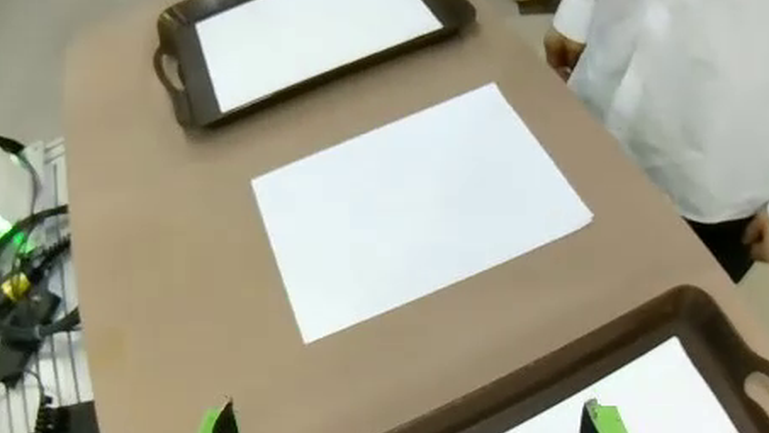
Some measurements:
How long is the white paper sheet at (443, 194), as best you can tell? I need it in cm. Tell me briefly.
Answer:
The span of the white paper sheet at (443, 194) along its longest direction is 29.5 centimeters.
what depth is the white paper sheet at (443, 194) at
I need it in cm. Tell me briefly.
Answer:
The white paper sheet at (443, 194) lies at roughly 61.4 centimeters from the camera.
